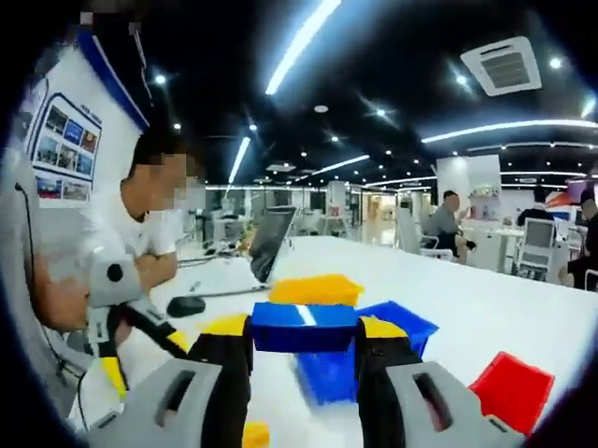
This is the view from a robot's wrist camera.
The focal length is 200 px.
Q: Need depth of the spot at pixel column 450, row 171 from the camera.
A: 3.70 metres
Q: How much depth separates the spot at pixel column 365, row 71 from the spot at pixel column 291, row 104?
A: 0.89 metres
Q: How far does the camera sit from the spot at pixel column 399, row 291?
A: 0.50 metres
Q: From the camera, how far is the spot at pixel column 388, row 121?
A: 2.90 metres
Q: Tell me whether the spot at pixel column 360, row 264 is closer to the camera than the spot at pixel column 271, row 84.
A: yep
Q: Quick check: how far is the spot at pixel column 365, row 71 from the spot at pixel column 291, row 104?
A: 1.29 metres
